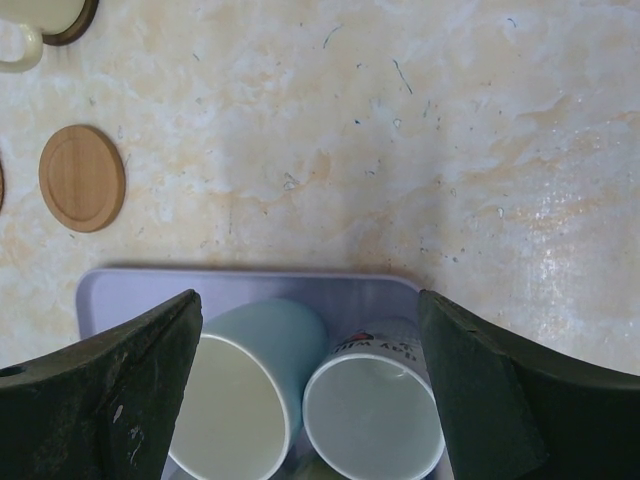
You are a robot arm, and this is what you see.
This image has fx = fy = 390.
[request] Is it the surface at (546, 246) or the surface at (106, 220) that's farther from the camera?
[reply] the surface at (106, 220)
[request] Say the depth of the surface at (414, 416). Answer in cm.
[reply] 19.1 centimeters
[request] Camera-to-surface at (613, 282) range? Answer in cm.
[reply] 22.2 centimeters
[request] Say whether the surface at (116, 269) is located less than 10 centimeters from the camera that shot this. Answer yes or no.
[reply] no
[request] Distance from camera: which is greater, the surface at (148, 420) or the surface at (320, 409)?
[reply] the surface at (320, 409)
